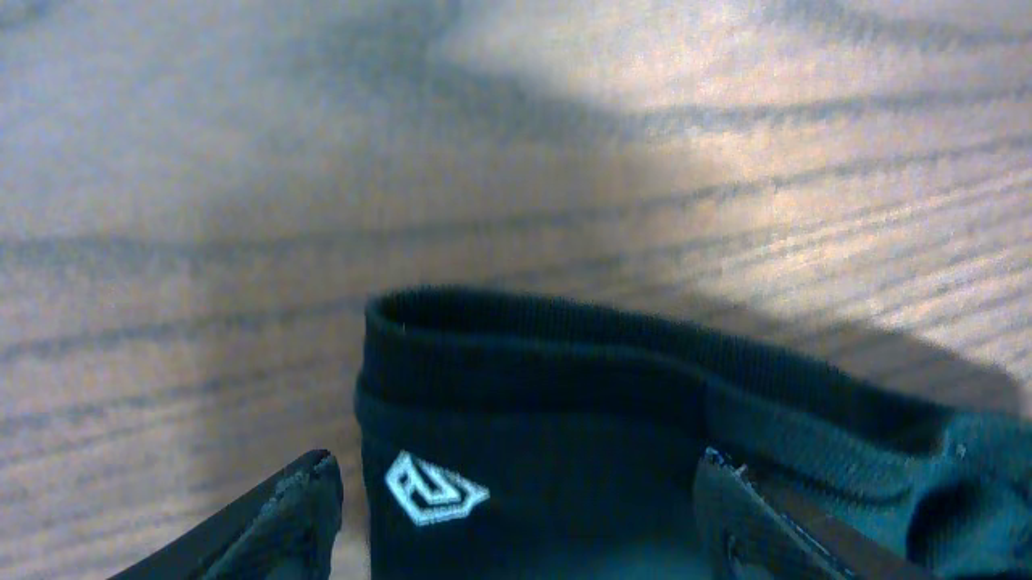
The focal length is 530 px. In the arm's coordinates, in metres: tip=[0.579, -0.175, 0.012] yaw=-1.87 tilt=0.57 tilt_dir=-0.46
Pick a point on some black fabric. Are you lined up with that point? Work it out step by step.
Black fabric: at (550, 397)
Spot straight below the gripper: (511, 468)
Offset right in the image: about 0.007 m
Offset up in the image: about 0.014 m
Image right, in the arm's axes = (cos(yaw), sin(yaw)) = (cos(-1.87), sin(-1.87)) = (-0.295, -0.956)
Image up, in the arm's axes = (-sin(yaw), cos(yaw)) = (0.956, -0.295)
Move = offset right * image right + offset up * image up = 0.007 * (-0.295, -0.956) + 0.014 * (0.956, -0.295) = (0.011, -0.011) m
Target = tip + move = (0.579, -0.175) + (0.011, -0.011) = (0.590, -0.186) m
Length of the move = sqrt(0.011^2 + (-0.011)^2) = 0.016 m
Lined up (within 0.02 m)? 0.016 < 0.02, so yes
